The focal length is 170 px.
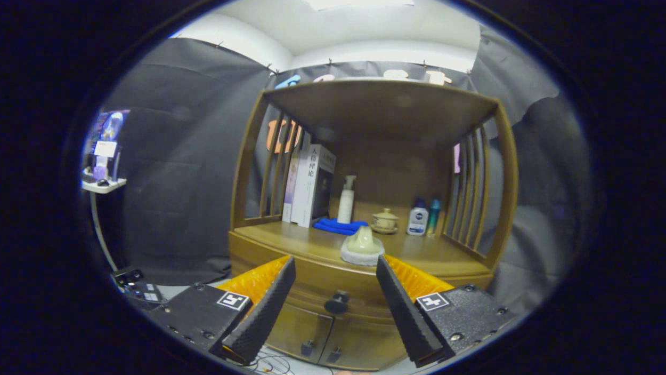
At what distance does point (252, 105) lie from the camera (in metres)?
1.127

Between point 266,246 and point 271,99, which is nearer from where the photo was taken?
point 266,246

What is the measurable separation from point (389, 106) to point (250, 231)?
470mm

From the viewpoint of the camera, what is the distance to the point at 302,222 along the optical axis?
18.47 inches

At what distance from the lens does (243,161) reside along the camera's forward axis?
0.347 metres

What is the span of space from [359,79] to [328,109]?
0.159 m

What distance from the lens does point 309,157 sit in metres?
0.484

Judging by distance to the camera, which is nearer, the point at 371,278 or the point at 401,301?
the point at 401,301

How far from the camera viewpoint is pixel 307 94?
0.360m

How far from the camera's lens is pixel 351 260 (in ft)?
0.788

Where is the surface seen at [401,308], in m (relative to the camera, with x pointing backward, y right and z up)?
(-0.067, 0.038, -0.079)

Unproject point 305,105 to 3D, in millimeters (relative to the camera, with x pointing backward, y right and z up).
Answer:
(-414, -78, 257)

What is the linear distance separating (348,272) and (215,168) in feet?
3.742

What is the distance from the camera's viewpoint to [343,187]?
0.593 meters

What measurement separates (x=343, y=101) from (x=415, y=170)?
354 millimetres

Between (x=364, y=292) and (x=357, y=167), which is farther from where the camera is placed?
(x=357, y=167)

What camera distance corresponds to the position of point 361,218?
58.0 centimetres
